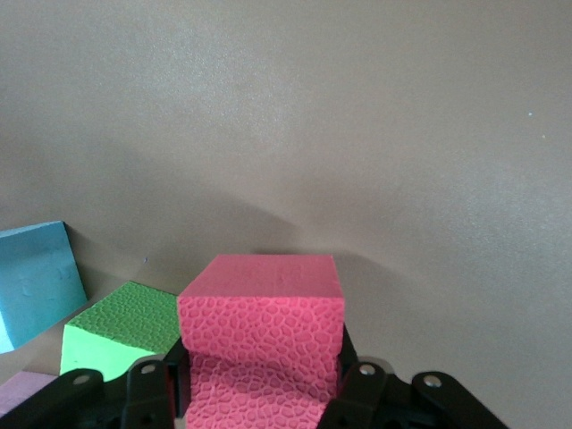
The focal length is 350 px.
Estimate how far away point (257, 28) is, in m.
0.190
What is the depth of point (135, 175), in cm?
21.6
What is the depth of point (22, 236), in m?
0.199
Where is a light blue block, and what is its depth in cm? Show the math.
Location: (42, 292)
Edges: (43, 223), (43, 331)
Apparent size = 331 - 223 = 108 px
Actual size ≈ 6.4 cm
Distance = focal length × actual size / apparent size = 350 × 6.4 / 108 = 20.7 cm
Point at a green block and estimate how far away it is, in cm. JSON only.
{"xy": [131, 325], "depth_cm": 19.1}
